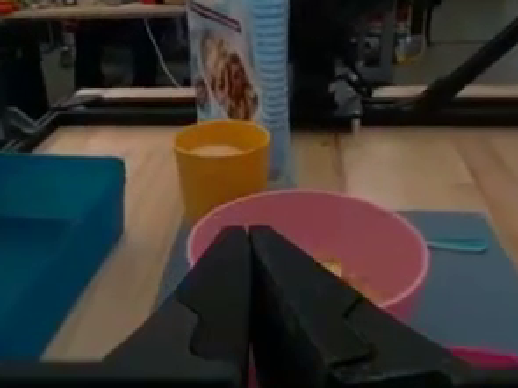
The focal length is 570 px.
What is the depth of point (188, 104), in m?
0.840
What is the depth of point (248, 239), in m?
0.098
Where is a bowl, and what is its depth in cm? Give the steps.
Position in the image: (353, 234)
Endpoints: (208, 215), (428, 270)
Span in the image = √((428 − 208)² + (270 − 215)²) = 227 px
Physical span ≈ 15.1 cm
Depth = focal length × physical span ÷ span in the image = 570 × 15.1 ÷ 227 = 37.9 cm
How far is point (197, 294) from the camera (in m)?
0.075
